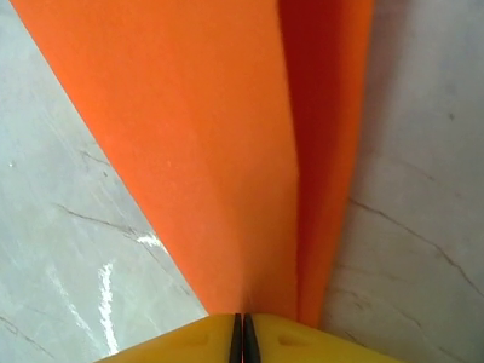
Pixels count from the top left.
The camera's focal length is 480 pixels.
**Is the gripper lined up with the orange sheet at 192,0 to within 0.04 m?**
No.

**how much further forward from fingertips to the orange sheet at 192,0**
Approximately 0.007 m.

